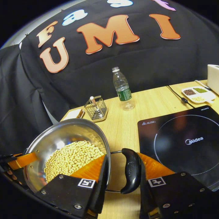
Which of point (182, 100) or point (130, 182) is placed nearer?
point (130, 182)

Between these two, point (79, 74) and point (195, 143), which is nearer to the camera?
point (195, 143)

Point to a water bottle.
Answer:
[122,88]

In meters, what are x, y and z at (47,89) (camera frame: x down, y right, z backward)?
(-0.185, -0.507, -0.657)

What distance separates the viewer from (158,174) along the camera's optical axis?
67 mm

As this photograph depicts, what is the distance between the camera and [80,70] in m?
0.59

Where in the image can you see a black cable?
[177, 95]

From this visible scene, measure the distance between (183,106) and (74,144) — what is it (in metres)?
0.42

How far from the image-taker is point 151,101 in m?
0.43

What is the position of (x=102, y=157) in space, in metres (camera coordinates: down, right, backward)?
(0.080, -0.012, -0.125)

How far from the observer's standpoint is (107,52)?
498 millimetres

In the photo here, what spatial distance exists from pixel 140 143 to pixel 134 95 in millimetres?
405

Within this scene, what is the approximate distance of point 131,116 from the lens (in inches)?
15.57

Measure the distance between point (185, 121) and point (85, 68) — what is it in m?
0.63

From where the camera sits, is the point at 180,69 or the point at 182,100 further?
the point at 180,69

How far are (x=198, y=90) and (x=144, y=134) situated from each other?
409 mm

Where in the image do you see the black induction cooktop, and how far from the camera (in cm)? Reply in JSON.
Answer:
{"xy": [191, 143], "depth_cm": 14.9}

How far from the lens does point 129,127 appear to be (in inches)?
13.54

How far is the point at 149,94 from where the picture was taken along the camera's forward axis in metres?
0.51

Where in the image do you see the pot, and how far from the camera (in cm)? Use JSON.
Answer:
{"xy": [58, 137], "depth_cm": 26.0}

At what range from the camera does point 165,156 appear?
15.7cm
